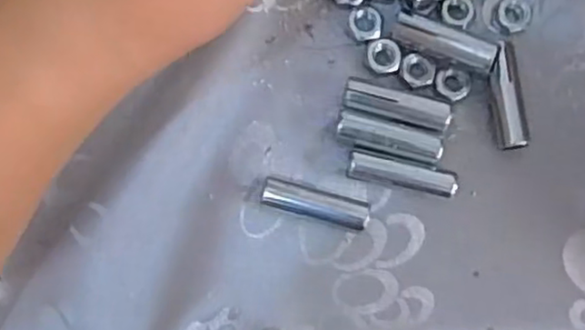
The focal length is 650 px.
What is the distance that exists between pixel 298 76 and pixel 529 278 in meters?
0.11

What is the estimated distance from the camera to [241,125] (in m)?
0.24

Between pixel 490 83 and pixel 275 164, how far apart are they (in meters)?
0.08

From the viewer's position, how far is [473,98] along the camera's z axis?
0.24 metres

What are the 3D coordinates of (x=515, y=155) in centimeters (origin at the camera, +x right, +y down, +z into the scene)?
(8.3, -0.4, 24.1)

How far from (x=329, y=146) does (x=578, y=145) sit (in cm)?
9.4

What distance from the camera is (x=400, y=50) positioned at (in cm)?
24.3

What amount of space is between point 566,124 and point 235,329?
0.14 metres

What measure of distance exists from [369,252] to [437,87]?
66mm

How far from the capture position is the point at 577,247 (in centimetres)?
23.8

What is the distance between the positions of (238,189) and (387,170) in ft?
0.18

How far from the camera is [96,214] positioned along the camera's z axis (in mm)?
234

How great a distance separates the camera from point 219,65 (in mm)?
244

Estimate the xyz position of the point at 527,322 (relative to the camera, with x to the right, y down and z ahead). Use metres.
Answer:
(0.086, 0.058, 0.233)

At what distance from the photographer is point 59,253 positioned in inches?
9.18

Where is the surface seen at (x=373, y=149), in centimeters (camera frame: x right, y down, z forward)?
(2.9, -0.5, 23.4)

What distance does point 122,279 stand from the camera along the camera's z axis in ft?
0.76

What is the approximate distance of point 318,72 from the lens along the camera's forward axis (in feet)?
0.81
